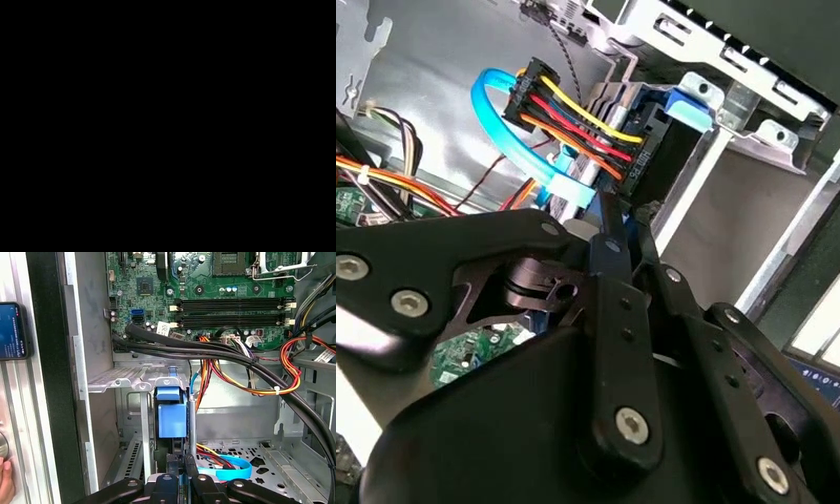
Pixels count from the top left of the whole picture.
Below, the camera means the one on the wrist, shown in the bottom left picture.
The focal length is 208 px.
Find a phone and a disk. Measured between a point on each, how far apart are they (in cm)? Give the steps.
Phone: pixel (10, 330), depth ≈ 28.9 cm
Disk: pixel (173, 414), depth ≈ 15.7 cm
Gap in the image plane ≈ 24.5 cm
Depth gap = 28.9 - 15.7 = 13.2 cm
Straight-line distance = √(gap in the image plane² + depth gap²) = √(24.5² + 13.2²) = 27.8 cm
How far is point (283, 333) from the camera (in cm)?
28.0
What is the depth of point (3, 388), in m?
0.320
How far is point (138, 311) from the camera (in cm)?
27.3
